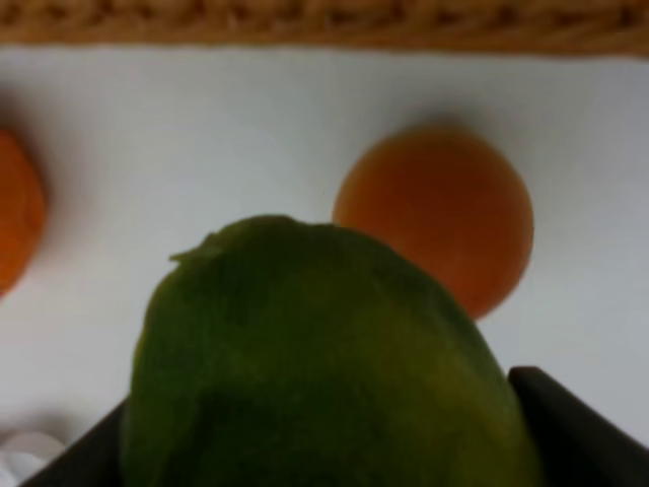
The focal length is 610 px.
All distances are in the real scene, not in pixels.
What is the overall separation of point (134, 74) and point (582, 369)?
0.203m

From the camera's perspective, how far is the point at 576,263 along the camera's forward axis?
0.228m

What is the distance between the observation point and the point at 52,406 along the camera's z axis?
27.0cm

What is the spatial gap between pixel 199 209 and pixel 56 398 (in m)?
0.111

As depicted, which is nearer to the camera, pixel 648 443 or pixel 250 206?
pixel 648 443

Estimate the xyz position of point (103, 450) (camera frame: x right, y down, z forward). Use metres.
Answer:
(-0.033, 0.031, 0.093)

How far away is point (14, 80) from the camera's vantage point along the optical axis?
8.93 inches

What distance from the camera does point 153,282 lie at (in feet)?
0.810

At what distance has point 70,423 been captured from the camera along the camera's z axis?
272 mm

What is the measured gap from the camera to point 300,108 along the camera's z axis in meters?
0.220

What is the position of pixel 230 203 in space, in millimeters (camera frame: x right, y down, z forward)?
(-35, -17, 233)

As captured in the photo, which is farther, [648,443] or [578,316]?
[578,316]

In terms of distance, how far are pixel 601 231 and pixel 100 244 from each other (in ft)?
0.624

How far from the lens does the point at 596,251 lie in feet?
0.741

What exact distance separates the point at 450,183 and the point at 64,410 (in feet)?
0.642

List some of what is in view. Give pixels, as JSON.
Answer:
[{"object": "fruit", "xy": [325, 355]}]

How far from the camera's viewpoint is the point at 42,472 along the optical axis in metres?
0.086
